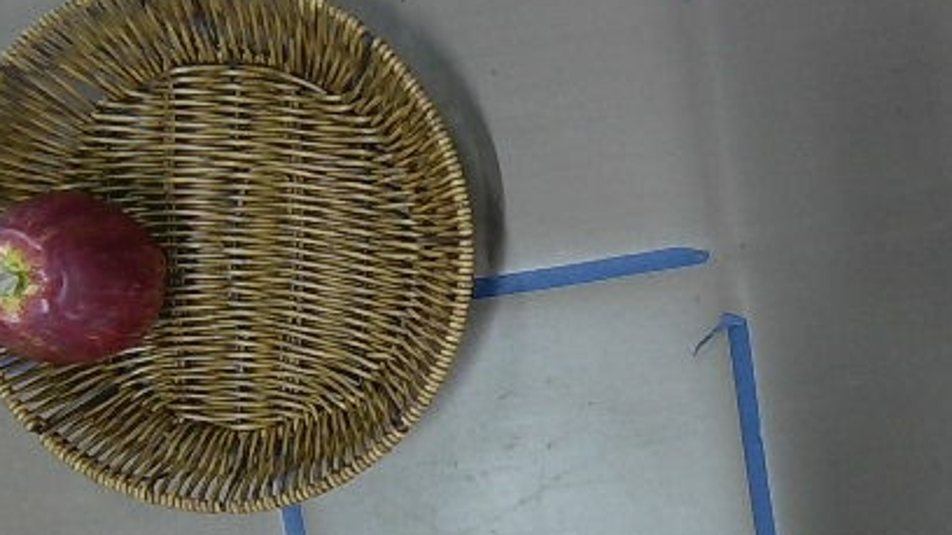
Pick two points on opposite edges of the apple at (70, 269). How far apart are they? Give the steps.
Real span ≈ 7.6 cm
Endpoints: (23, 354), (107, 203)
Apparent span = √((107 - 23)² + (354 - 203)²) = 173 px
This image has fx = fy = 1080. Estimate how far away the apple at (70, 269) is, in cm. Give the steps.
Depth = focal length × real span / apparent span = 1080 × 7.6 / 173 = 47.4 cm
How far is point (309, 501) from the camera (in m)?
0.544
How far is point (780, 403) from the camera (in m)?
0.525
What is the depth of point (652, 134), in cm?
51.5
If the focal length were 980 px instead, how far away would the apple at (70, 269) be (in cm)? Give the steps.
Depth = focal length × real span / apparent span = 980 × 7.6 / 173 = 43.1 cm
